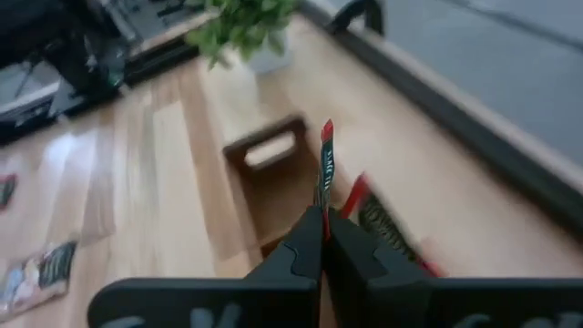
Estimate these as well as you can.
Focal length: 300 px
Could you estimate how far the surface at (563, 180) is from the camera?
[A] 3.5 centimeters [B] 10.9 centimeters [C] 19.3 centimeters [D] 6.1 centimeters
[C]
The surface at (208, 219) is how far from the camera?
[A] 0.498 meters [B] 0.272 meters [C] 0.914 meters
[B]
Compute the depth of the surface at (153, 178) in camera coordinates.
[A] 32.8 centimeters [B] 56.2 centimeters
[A]
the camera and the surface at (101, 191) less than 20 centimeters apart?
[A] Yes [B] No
[B]
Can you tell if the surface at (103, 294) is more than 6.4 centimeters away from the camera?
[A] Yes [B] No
[B]
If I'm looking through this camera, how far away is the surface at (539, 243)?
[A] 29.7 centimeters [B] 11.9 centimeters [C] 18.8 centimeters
[C]
